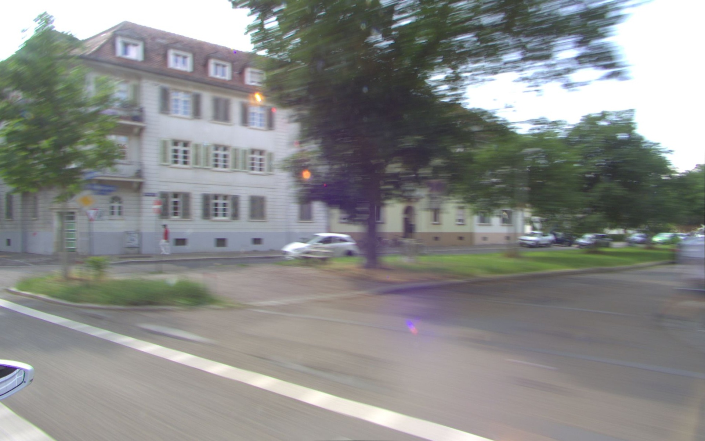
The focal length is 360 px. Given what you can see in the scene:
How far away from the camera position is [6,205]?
2461 centimetres

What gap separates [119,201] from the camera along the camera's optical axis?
2244 cm

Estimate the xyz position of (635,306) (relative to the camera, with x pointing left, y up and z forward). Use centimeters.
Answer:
(-586, -157, 748)

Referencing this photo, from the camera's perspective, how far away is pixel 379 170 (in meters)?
12.2

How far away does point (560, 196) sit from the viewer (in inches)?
665

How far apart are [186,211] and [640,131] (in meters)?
29.1

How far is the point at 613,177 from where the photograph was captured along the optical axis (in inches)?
890

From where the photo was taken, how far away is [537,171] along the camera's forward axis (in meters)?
17.2

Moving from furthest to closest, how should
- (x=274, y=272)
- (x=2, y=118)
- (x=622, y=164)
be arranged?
(x=622, y=164) → (x=274, y=272) → (x=2, y=118)

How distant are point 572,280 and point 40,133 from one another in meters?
16.6

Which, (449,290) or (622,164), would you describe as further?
(622,164)

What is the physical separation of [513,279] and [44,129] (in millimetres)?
14128

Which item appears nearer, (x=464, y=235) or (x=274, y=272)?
(x=274, y=272)

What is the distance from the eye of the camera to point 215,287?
9.61 metres

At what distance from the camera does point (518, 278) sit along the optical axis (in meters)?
12.7

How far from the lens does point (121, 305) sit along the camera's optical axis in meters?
7.46

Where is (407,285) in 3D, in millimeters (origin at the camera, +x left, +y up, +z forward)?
(-1532, -1562, 10117)

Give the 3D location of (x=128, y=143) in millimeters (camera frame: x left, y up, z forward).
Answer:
(14074, 5021, 22614)

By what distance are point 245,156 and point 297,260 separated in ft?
41.6

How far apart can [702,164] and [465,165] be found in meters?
42.9

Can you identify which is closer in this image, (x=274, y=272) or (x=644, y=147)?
(x=274, y=272)

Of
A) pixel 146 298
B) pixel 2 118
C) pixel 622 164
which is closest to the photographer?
pixel 146 298

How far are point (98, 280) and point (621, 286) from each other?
14659 millimetres
